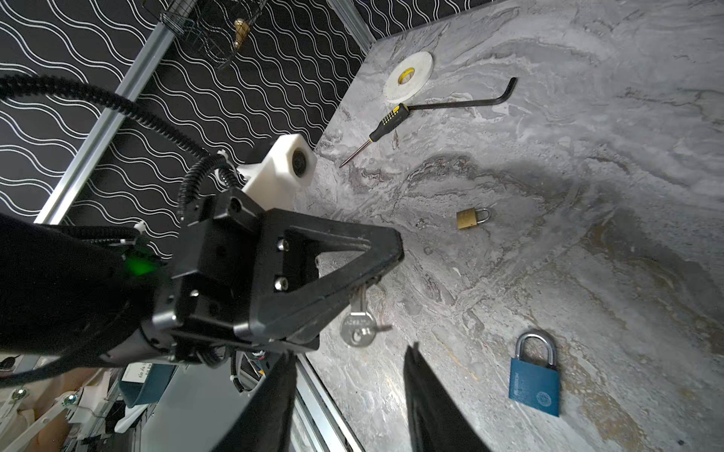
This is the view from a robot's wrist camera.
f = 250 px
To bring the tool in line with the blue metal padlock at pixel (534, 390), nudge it right.
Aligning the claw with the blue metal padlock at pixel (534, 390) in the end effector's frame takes 17.0cm to the right and 14.6cm down.
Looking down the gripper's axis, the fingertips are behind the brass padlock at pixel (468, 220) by 23.6cm.
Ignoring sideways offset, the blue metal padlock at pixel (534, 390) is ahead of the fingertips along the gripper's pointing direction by 7.6cm.
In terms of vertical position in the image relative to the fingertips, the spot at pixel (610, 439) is further down.
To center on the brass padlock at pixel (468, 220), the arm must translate right.
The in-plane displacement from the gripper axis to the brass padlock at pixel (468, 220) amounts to 16.2cm to the right and 6.4cm down.
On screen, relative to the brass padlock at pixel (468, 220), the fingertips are lower.
